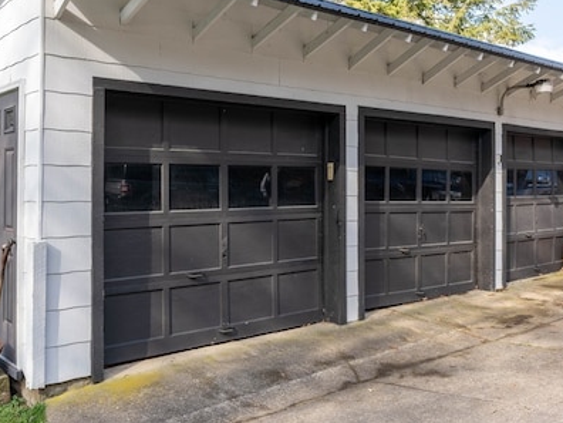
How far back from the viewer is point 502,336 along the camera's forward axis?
4.95m

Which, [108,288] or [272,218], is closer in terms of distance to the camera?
[108,288]

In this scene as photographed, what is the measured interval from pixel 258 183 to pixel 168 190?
924 mm

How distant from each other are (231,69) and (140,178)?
126 centimetres

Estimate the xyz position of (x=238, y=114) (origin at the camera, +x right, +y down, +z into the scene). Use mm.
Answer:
(-399, -897, 4657)

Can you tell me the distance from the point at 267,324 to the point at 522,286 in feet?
13.8

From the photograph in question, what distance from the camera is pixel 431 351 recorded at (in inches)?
179

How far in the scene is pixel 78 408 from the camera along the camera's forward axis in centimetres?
337

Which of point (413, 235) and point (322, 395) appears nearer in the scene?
point (322, 395)

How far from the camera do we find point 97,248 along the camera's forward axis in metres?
3.71

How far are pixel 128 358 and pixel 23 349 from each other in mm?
805

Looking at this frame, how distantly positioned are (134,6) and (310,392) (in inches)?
118

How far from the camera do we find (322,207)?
5288 mm

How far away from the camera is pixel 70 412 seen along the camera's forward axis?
3.31 meters

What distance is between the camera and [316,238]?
5.28 m

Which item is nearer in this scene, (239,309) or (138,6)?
(138,6)

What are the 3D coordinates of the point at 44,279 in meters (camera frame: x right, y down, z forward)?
(-1.59, 0.45, 3.46)

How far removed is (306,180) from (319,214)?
386 mm

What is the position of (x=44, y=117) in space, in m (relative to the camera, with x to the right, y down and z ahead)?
(-1.61, -0.64, 3.45)

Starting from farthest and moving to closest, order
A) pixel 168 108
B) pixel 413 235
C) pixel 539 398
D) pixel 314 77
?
1. pixel 413 235
2. pixel 314 77
3. pixel 168 108
4. pixel 539 398

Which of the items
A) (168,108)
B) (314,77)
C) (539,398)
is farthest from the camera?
(314,77)

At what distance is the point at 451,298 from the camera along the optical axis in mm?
6469

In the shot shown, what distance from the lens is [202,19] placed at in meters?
4.17
